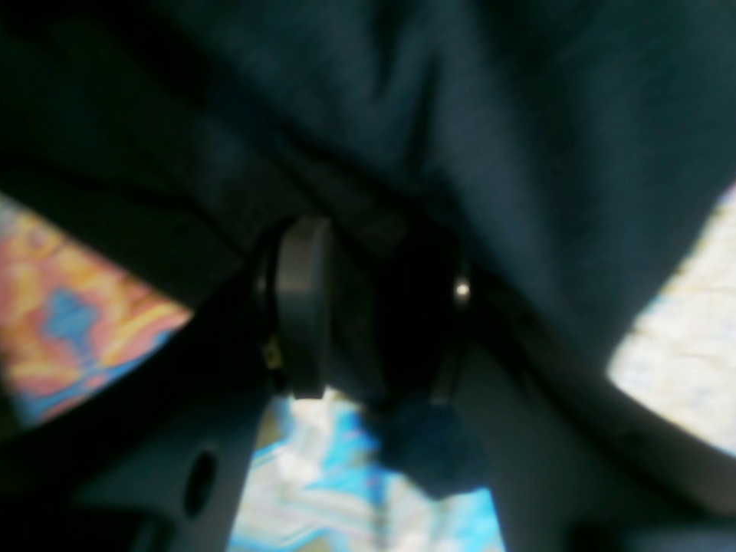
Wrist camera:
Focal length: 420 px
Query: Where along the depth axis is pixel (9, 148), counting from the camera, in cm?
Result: Approximately 12.5 centimetres
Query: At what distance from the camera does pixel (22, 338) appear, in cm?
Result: Approximately 12.9 centimetres
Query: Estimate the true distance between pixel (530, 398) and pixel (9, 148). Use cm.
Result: Approximately 15.6 centimetres
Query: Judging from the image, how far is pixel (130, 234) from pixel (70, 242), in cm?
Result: Approximately 1.9 centimetres
